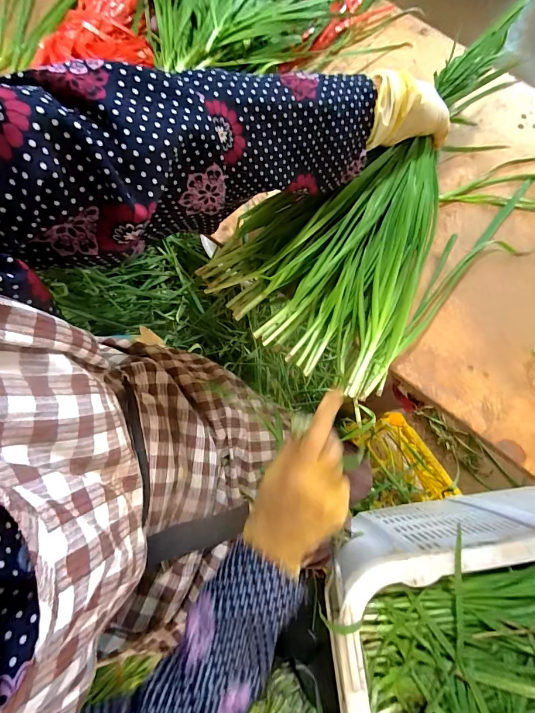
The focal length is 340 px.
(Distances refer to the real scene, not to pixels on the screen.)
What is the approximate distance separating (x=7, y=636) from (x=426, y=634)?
0.463 m

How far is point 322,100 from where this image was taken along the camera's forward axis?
0.251 metres

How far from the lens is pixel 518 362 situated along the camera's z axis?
1.262 feet

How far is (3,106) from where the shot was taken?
0.140m

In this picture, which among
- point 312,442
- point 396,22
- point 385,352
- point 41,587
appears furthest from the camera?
point 396,22

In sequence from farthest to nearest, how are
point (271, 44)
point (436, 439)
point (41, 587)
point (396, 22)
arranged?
point (436, 439) → point (396, 22) → point (271, 44) → point (41, 587)

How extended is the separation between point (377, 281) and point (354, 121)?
149 mm

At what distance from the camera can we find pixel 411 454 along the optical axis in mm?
791

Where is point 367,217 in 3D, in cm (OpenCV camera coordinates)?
(10.4, -14.6, 34.1)

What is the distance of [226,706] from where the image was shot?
0.261 meters

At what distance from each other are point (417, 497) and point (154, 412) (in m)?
0.677

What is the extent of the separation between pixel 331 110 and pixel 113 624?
52.0 cm

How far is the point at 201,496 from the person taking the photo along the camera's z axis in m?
0.400

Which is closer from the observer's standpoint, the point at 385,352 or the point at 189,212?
the point at 189,212

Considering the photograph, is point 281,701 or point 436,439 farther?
point 436,439

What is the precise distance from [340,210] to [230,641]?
390 mm

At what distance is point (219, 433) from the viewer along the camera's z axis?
1.467ft

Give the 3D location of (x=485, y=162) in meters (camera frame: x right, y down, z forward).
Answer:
(0.290, -0.259, 0.429)

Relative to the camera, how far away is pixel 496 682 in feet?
1.321

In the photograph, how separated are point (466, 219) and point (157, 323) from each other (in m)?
0.627

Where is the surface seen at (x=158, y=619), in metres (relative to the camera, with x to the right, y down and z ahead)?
(-0.114, 0.275, 0.377)

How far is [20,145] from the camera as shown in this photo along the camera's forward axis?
0.145m

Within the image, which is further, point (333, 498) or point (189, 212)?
point (333, 498)
